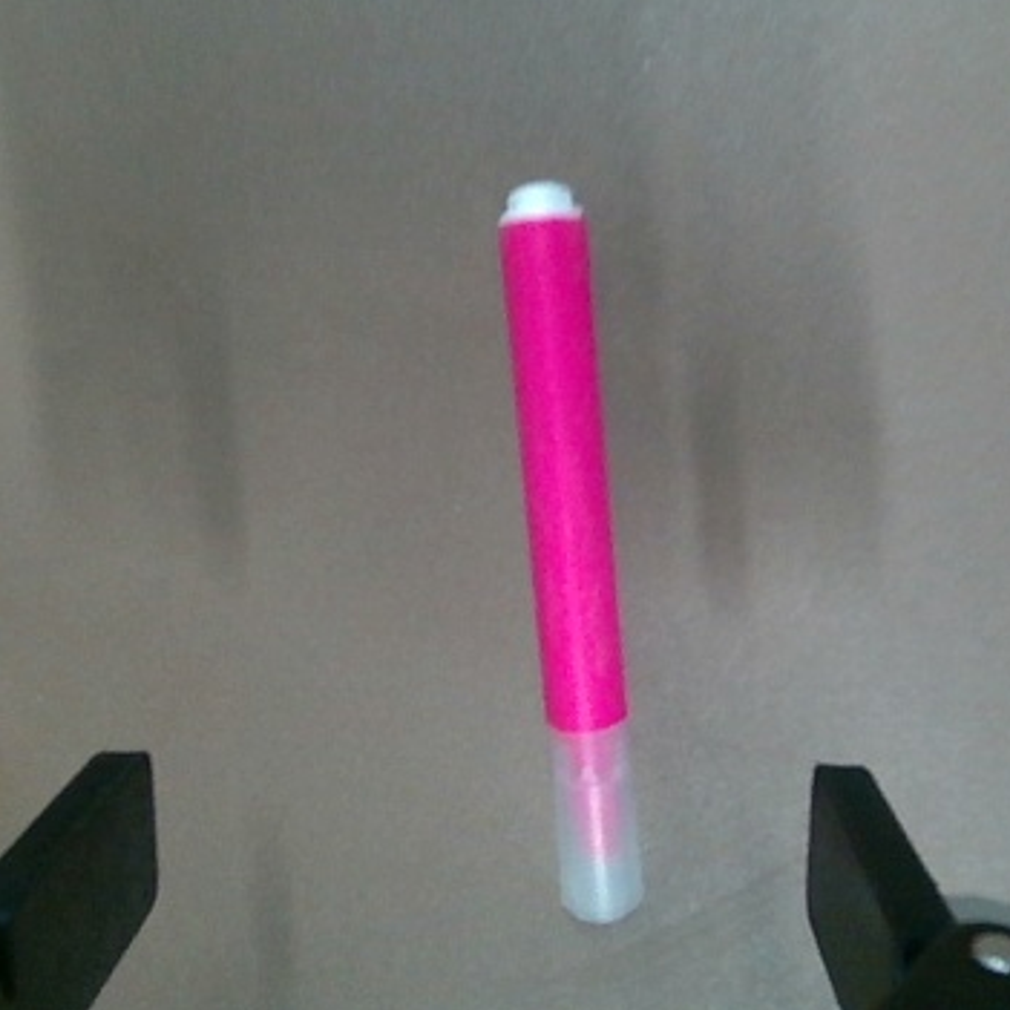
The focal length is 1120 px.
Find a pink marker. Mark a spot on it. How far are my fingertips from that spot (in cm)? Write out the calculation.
Where the fingertips would meet: at (482, 839), depth: about 16.4 cm
Pink marker: at (539, 231), depth: about 19.0 cm
Forward = object depth - fingertip depth = 19.0 - 16.4 = 2.6 cm
Right of the fingertips: about 0.8 cm
Down from the fingertips: about -9.4 cm
Straight-line distance = sqrt(forward^2 + right^2 + down^2) = sqrt(2.6^2 + 0.8^2 + (-9.4)^2) = 9.8 cm
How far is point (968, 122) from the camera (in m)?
0.197
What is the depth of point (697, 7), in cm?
20.0
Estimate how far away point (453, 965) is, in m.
0.214
